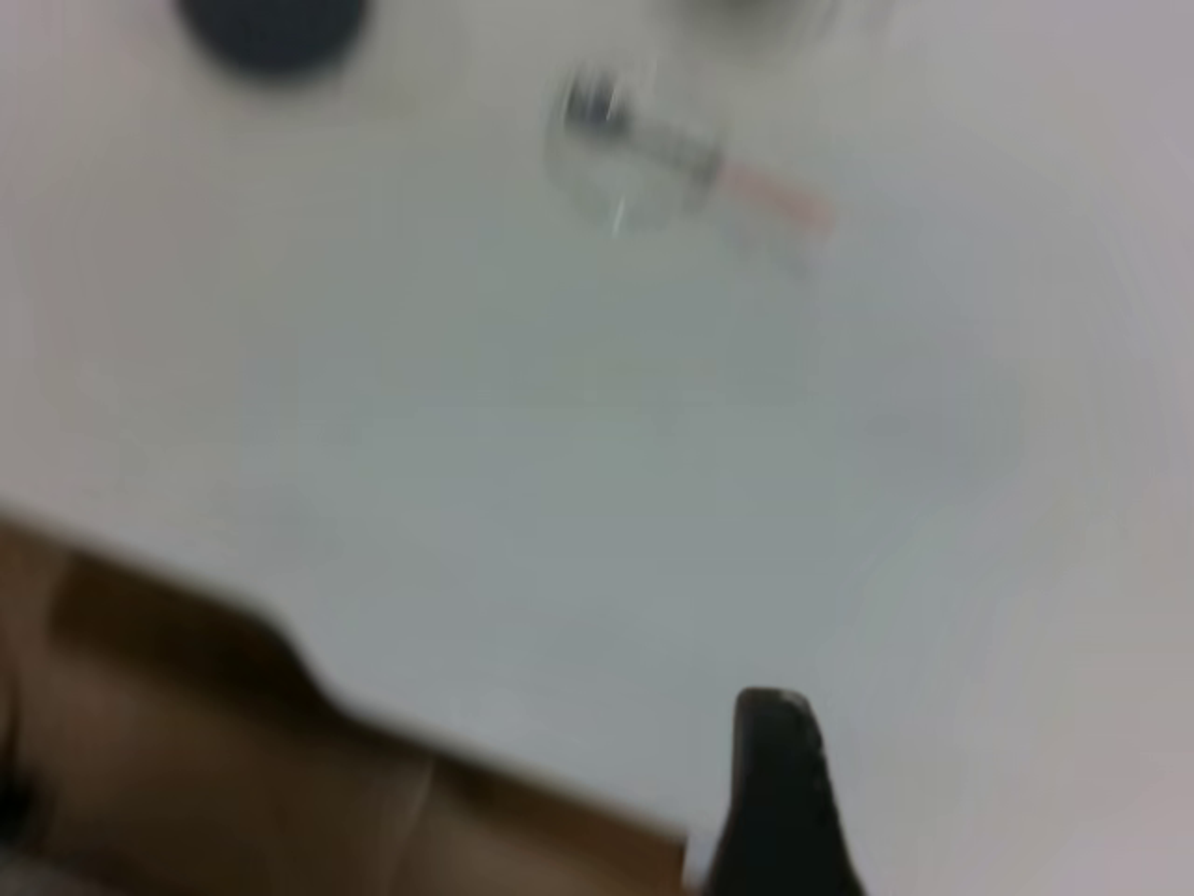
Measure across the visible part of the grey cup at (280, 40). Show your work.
True size ≈ 7.3 cm
Opposite edges: (196, 40), (355, 40)
Size in the image = 355 − 196 = 159 px
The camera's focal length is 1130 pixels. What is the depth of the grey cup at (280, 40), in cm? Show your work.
Depth = focal length × true size ÷ size in the image = 1130 × 7.3 ÷ 159 = 51.9 cm
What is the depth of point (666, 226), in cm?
53.1
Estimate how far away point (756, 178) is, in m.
0.54
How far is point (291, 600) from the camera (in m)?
0.48
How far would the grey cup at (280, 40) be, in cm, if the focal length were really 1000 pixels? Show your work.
Depth = focal length × true size ÷ size in the image = 1000 × 7.3 ÷ 159 = 45.9 cm
